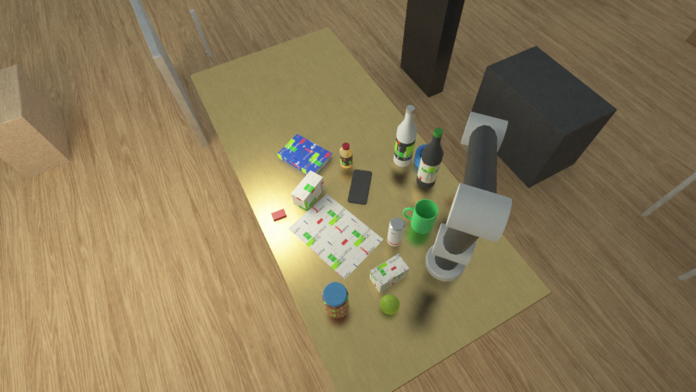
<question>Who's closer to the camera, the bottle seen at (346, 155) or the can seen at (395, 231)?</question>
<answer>the can</answer>
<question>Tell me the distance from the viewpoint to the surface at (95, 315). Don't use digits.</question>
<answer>one hundred ninety-six centimetres</answer>
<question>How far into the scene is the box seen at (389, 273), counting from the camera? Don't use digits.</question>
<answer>one hundred twenty-seven centimetres</answer>
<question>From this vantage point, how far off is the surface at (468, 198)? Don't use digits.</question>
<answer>eighty-three centimetres</answer>
